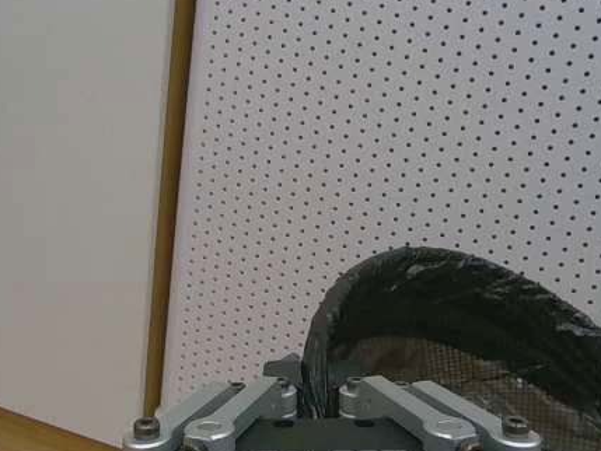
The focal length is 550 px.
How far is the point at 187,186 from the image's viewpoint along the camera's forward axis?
2.292 ft

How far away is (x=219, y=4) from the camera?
0.655 meters

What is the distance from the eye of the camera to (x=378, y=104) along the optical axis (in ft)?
2.002

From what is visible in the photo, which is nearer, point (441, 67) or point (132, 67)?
point (441, 67)

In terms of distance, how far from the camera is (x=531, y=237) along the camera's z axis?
1.891 ft

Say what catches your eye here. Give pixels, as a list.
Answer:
- trash bin [471,321]

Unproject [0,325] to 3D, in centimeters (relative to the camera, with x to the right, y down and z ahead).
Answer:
(-44.1, 14.8, 79.3)

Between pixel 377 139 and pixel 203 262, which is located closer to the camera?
pixel 377 139

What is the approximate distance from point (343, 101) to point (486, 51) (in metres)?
0.154

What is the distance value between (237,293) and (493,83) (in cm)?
38.1

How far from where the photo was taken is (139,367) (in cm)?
74.3

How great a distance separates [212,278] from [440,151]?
0.319 metres

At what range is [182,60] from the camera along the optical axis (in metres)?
0.685

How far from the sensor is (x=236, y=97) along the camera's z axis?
2.173 feet

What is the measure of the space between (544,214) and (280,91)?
0.315 meters

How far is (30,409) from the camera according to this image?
80.4 centimetres

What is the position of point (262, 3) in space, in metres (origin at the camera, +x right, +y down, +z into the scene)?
(-0.044, -0.254, 0.639)
